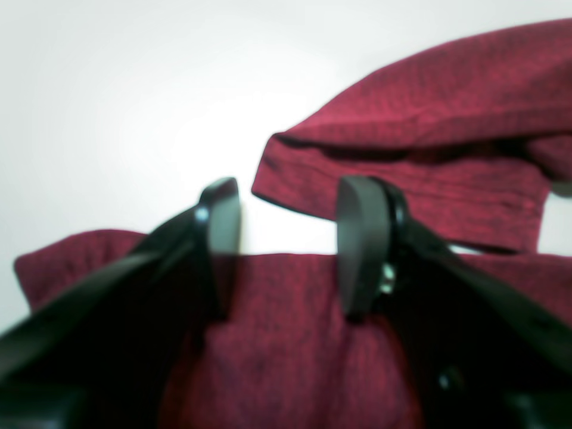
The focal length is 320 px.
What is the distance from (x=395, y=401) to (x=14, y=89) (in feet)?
0.688

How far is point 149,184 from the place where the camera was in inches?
5.37

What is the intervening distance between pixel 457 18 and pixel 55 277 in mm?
207

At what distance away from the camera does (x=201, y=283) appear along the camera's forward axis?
0.093 m

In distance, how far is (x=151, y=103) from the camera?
0.148 metres

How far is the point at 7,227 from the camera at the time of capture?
13.3cm

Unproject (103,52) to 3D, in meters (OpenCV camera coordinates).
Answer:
(-0.088, -0.078, 0.157)

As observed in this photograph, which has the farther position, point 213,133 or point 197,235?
point 213,133

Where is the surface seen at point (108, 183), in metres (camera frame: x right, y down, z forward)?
(-0.074, -0.013, 0.137)

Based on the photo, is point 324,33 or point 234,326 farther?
point 324,33

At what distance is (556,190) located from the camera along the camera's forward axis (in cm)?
13.2

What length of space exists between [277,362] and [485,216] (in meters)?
0.098

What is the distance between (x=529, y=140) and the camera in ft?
0.421

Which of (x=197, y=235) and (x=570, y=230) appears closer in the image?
(x=197, y=235)

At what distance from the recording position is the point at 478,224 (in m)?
0.127

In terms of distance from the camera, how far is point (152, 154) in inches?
5.53

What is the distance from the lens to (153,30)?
0.160 m

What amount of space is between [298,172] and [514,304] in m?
0.090

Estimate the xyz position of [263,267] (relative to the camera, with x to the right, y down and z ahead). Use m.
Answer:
(-0.008, 0.020, 0.122)

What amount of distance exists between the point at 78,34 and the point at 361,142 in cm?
14.9

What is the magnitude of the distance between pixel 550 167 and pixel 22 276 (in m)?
0.210
